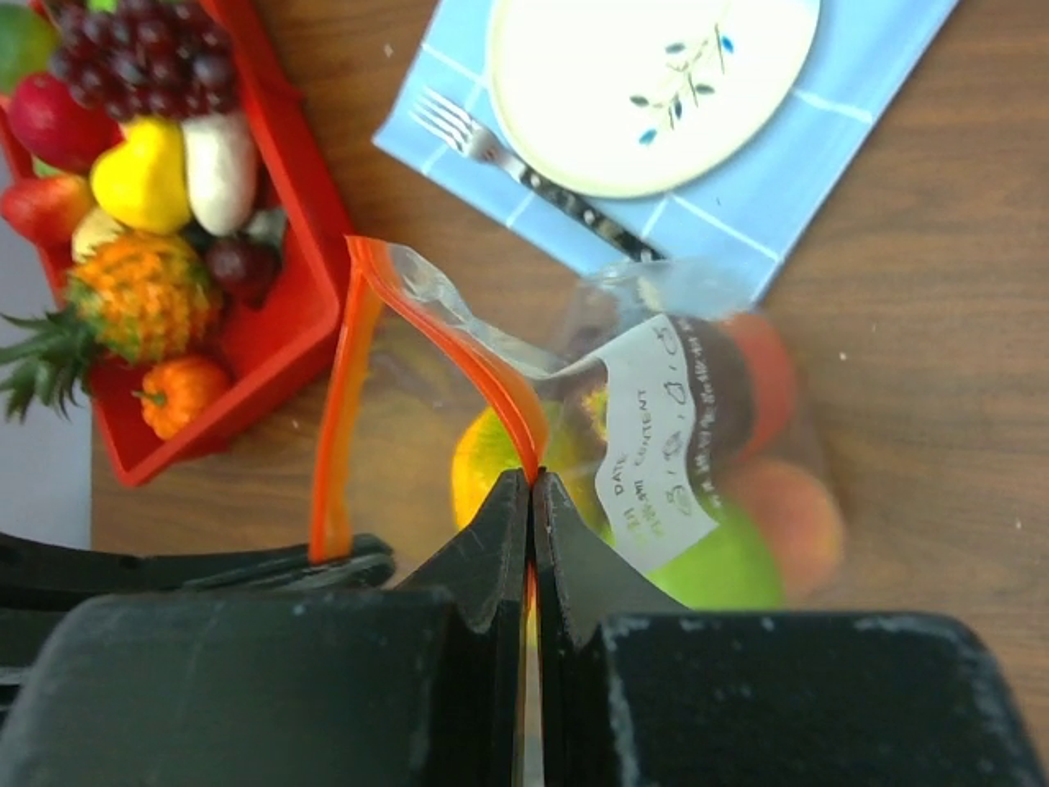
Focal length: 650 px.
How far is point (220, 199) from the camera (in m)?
0.50
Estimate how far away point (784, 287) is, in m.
0.37
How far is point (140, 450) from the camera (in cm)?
54.7
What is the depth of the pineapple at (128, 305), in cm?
50.8
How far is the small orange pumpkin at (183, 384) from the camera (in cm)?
55.5
